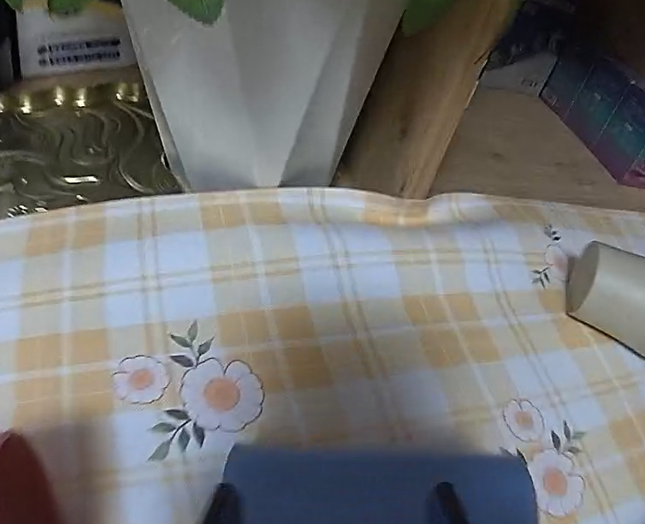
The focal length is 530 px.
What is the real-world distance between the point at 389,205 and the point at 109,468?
0.738 feet

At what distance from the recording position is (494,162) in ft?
1.625

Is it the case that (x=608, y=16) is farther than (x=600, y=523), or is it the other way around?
(x=608, y=16)

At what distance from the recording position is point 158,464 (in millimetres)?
201

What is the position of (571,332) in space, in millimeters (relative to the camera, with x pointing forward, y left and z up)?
(315, -163, -41)

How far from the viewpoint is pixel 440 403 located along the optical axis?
25.3 cm

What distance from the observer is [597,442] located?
0.258 metres

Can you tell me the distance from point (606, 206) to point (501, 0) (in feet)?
1.130

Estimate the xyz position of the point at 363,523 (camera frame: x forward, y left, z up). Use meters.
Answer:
(0.145, -0.013, -0.078)

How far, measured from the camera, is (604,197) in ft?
1.697

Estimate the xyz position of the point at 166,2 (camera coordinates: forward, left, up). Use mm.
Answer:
(225, 74, 128)

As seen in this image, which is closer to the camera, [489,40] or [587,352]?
[489,40]

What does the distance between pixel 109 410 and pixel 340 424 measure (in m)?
0.106

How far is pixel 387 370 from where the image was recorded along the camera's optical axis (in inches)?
10.28

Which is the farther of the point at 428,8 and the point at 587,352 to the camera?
the point at 587,352

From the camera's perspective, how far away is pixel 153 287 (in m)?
0.264

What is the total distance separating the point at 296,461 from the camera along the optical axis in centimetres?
16.3

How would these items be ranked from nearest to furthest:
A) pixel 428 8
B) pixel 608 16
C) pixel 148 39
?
pixel 428 8 → pixel 148 39 → pixel 608 16

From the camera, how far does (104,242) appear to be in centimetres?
27.8

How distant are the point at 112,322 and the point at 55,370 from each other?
0.038 m

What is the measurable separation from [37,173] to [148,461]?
0.847 feet

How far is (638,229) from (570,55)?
289 millimetres

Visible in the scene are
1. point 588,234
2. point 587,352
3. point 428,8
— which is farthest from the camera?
point 588,234
